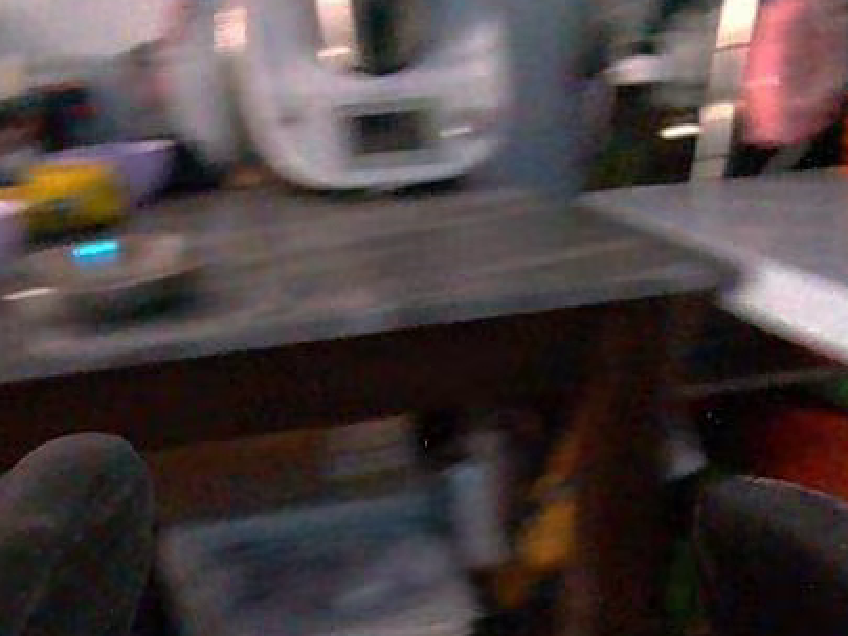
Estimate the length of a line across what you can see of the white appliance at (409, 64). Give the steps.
Real size: about 29.5 cm
Edges: (235, 64), (507, 64)
Size in the image = 507 - 235 = 272 px
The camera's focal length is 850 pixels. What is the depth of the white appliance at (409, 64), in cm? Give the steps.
Depth = focal length * real size / size in the image = 850 * 29.5 / 272 = 92.2 cm
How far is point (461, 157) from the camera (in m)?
0.893
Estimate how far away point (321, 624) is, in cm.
95.5
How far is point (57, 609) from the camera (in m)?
0.072
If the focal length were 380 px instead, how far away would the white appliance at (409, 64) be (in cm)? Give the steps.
Depth = focal length * real size / size in the image = 380 * 29.5 / 272 = 41.2 cm
